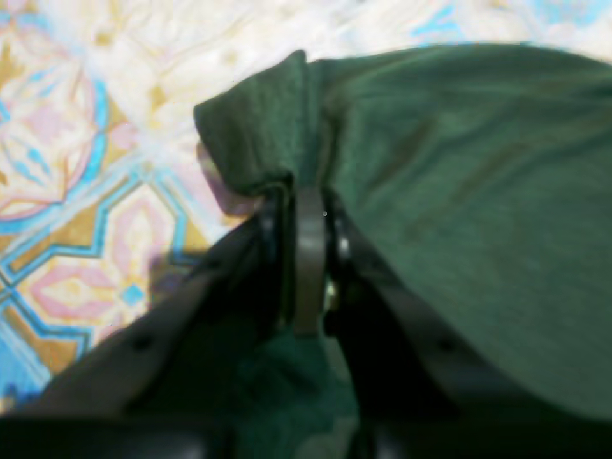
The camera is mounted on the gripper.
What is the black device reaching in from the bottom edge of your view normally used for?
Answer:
Gripping and holding things
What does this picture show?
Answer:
It shows a black gripper at a fold of dark green fabric on a colourful patterned surface.
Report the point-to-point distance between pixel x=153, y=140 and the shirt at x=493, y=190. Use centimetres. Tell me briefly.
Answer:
Pixel x=153, y=140 and the shirt at x=493, y=190 sit about 15.0 centimeters from each other.
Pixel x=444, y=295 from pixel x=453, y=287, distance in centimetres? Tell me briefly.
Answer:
The actual distance between pixel x=444, y=295 and pixel x=453, y=287 is close to 0.6 centimeters.
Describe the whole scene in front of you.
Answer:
A large piece of dark green fabric is spread and bunched up over a surface with a geometric pattern in white, pink, blue and gold. Black gripper fingers reach in from the bottom to the fabric, where part of it sticks up in a fold. The view is rather blurry.
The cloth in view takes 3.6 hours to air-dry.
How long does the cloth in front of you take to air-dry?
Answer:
The cloth takes 3.6 hours to air-dry.
